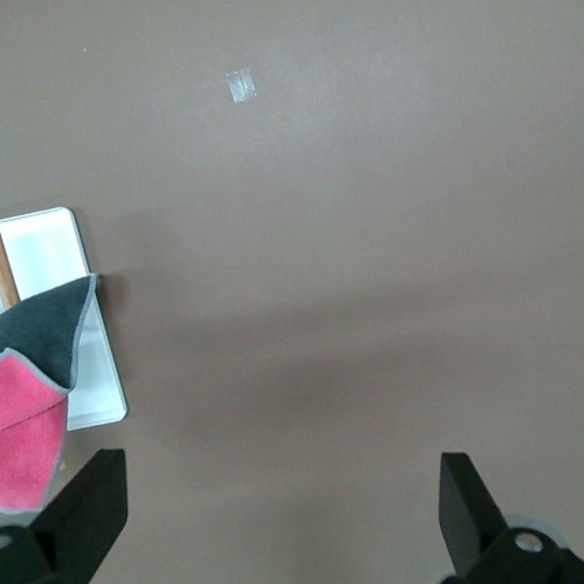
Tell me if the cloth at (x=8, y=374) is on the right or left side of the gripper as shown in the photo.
left
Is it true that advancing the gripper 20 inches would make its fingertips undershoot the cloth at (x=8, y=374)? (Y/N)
N
